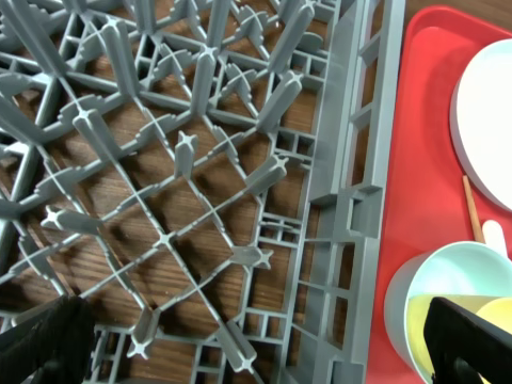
Prompt: What is the fingertip distance to the red tray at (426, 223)?
1) 18 in 2) 10 in 3) 51 in 4) 30 in
Response: 2

